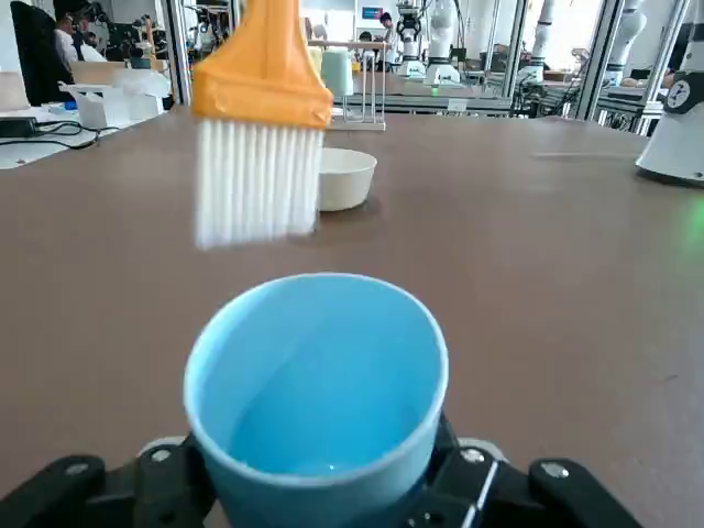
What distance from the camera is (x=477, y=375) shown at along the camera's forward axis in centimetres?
23.1

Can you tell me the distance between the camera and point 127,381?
219 millimetres

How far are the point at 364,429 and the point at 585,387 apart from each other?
0.14 m

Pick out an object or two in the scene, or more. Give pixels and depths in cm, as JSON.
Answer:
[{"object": "cup", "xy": [320, 378], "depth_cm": 15.5}, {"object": "brush", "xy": [261, 111], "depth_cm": 17.1}]

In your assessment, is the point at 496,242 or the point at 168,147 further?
the point at 168,147

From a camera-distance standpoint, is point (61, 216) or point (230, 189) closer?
point (230, 189)

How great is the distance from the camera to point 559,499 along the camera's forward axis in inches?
3.47

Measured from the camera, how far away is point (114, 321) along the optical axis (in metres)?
0.27

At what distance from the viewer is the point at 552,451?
0.616ft

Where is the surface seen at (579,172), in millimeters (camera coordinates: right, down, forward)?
(355, -154, 668)

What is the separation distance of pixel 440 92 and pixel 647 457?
2.12 metres

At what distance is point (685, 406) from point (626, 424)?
0.04 metres

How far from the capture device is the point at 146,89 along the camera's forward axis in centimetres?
107.0

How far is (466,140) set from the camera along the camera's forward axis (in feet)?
2.92

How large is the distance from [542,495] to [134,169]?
0.64 metres

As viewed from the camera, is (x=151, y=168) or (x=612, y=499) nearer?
(x=612, y=499)

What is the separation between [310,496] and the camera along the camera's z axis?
86 millimetres

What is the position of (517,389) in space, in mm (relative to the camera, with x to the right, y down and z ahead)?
(86, 63, 223)
